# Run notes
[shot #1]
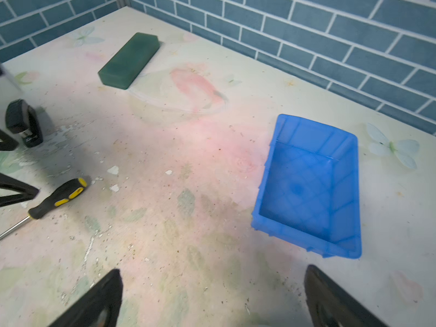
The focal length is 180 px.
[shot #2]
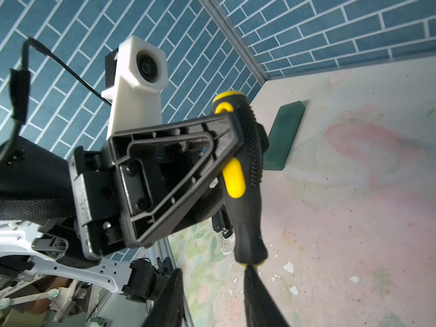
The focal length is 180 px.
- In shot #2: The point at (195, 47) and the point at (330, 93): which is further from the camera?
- the point at (195, 47)
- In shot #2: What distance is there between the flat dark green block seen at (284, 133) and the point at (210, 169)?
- 0.460 m
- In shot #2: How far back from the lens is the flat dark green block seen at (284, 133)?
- 0.504 m
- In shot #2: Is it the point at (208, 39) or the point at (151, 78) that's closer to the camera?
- the point at (151, 78)
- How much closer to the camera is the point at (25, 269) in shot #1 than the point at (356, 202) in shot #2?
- 0.086 m
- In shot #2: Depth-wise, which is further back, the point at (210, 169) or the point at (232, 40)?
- the point at (232, 40)
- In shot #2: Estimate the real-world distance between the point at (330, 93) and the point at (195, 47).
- 0.462 m
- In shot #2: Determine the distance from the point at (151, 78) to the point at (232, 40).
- 0.674 m
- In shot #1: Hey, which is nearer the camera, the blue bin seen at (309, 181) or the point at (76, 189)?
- the point at (76, 189)
